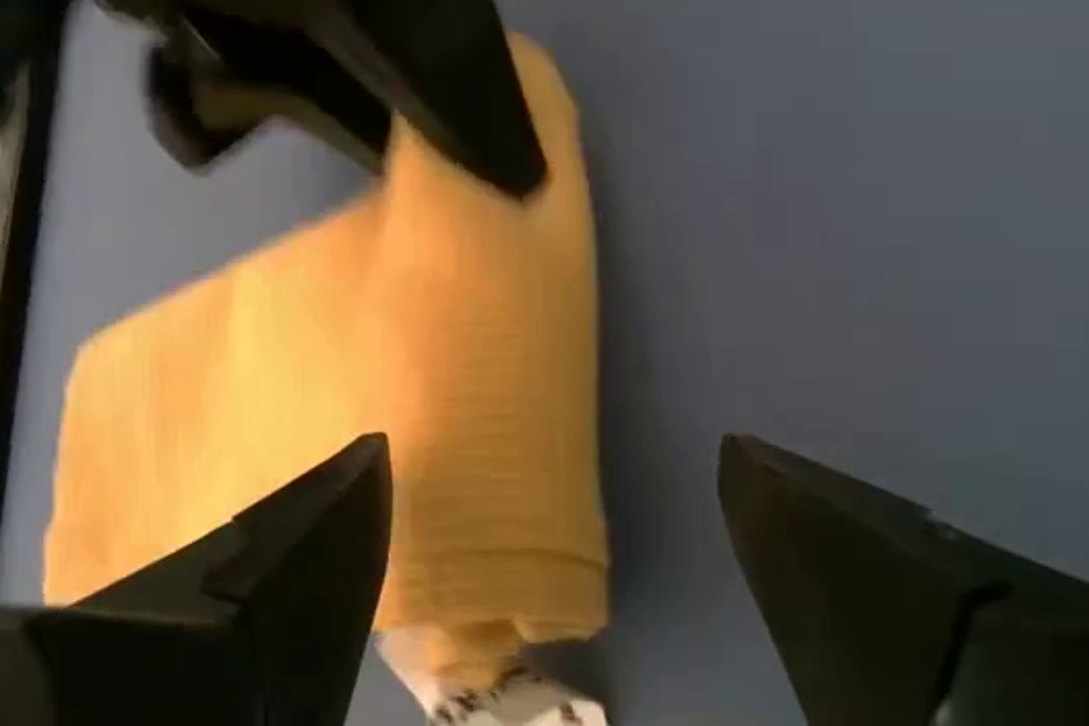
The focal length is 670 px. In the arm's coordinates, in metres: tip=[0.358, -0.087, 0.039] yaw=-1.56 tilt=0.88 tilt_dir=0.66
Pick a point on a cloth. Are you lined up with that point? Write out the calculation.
Cloth: pixel (437, 257)
Spot straight below the gripper: (679, 506)
Error right in the image: about -0.026 m
Error up in the image: about 0.047 m
Image right, in the arm's axes = (cos(yaw), sin(yaw)) = (cos(-1.56), sin(-1.56)) = (0.011, -1.000)
Image up, in the arm's axes = (-sin(yaw), cos(yaw)) = (1.000, 0.011)
Move = error right * image right + error up * image up = -0.026 * (0.011, -1.000) + 0.047 * (1.000, 0.011) = (0.047, 0.027) m
New position = tip + move = (0.358, -0.087) + (0.047, 0.027) = (0.405, -0.060) m
Distance to move = sqrt(0.047^2 + 0.027^2) = 0.054 m
Lined up (within 0.02 m)? 0.054 >= 0.02, so no
